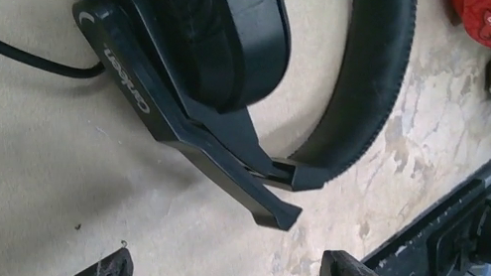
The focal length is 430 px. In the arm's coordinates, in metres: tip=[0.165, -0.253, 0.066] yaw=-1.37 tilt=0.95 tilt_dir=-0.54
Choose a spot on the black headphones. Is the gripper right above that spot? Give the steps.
Black headphones: at (179, 12)
Spot straight below the gripper: (149, 226)
Error right in the picture ≈ -0.021 m, ignoring height (the point only appears right of the landing spot because of the viewpoint)
Error up in the picture ≈ 0.078 m
Picture right, in the arm's axes = (cos(yaw), sin(yaw)) = (cos(-1.37), sin(-1.37)) = (0.199, -0.980)
Picture up, in the arm's axes = (-sin(yaw), cos(yaw)) = (0.980, 0.199)
Move = error right * picture right + error up * picture up = -0.021 * (0.199, -0.980) + 0.078 * (0.980, 0.199) = (0.072, 0.036) m
Target = tip + move = (0.165, -0.253) + (0.072, 0.036) = (0.237, -0.217) m
Length of the move = sqrt(0.072^2 + 0.036^2) = 0.080 m
Lined up (within 0.02 m)? 0.080 >= 0.02, so no
